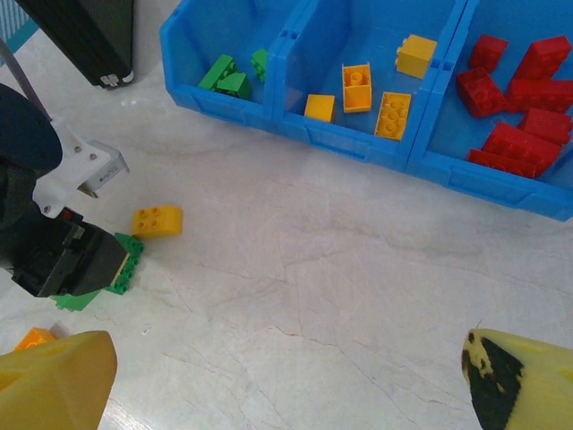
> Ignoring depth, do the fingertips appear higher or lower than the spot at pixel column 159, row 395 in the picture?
In the picture, the fingertips appear higher than the spot at pixel column 159, row 395.
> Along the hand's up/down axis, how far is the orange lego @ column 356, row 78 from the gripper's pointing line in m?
Estimate: 0.035 m up.
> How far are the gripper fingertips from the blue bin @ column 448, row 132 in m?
Estimated at 0.392 m.
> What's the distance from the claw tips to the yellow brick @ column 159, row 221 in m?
The fingertips are 0.345 m from the yellow brick @ column 159, row 221.
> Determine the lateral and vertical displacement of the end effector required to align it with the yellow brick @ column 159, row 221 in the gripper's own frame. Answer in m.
The alignment correction needed for the yellow brick @ column 159, row 221 in gripper coordinates is 0.144 m left and 0.112 m down.
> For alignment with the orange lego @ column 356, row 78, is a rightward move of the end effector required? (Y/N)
Y
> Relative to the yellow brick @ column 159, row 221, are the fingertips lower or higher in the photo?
The fingertips are lower in the photo.
